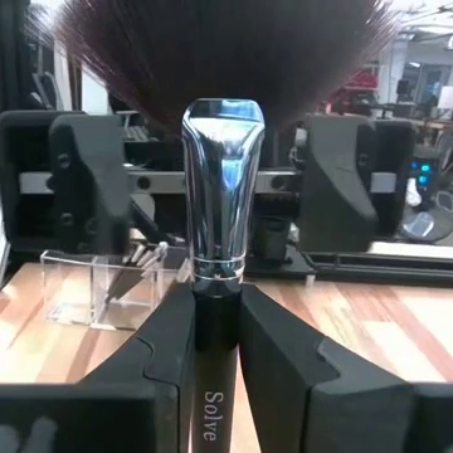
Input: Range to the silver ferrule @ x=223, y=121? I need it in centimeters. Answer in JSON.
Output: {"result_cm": 9.0}
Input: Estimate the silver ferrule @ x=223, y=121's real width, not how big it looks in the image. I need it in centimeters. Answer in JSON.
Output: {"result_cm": 1.5}
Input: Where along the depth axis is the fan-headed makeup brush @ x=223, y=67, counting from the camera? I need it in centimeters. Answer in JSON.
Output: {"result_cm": 9.9}
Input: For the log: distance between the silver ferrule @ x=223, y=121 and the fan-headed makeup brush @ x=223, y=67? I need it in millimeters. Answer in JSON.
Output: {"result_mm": 18}
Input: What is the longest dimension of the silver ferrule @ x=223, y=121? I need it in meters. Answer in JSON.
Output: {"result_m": 0.045}
